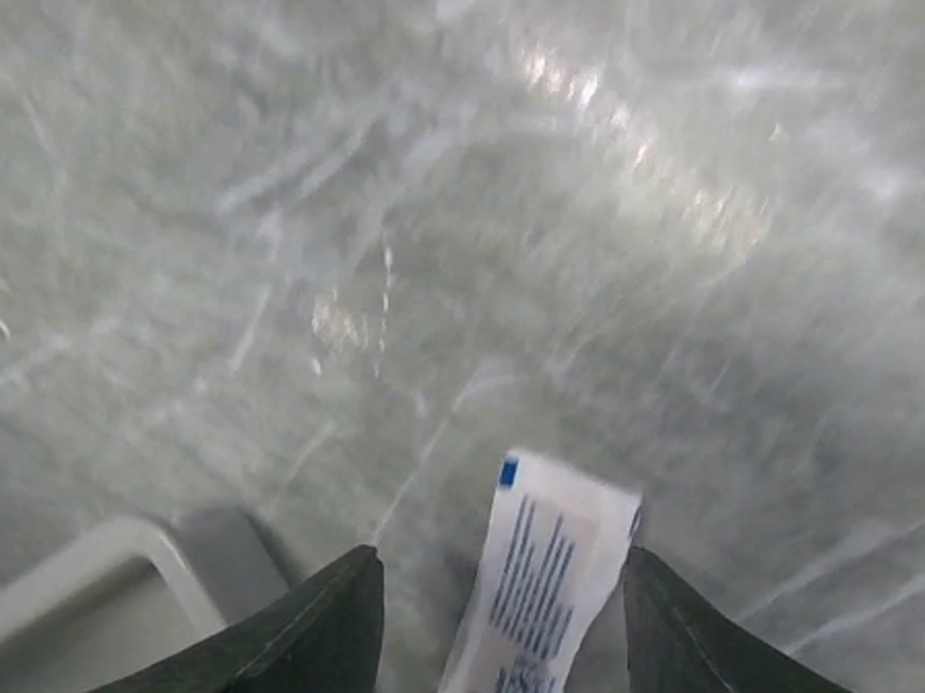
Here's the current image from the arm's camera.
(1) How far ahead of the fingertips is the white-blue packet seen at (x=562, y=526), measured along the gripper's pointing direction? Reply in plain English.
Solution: 1 centimetre forward.
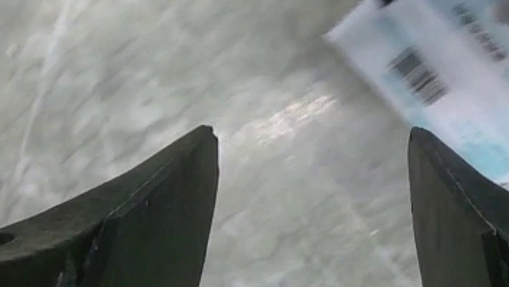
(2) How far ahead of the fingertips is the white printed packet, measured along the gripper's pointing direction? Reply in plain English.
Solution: 4 centimetres forward.
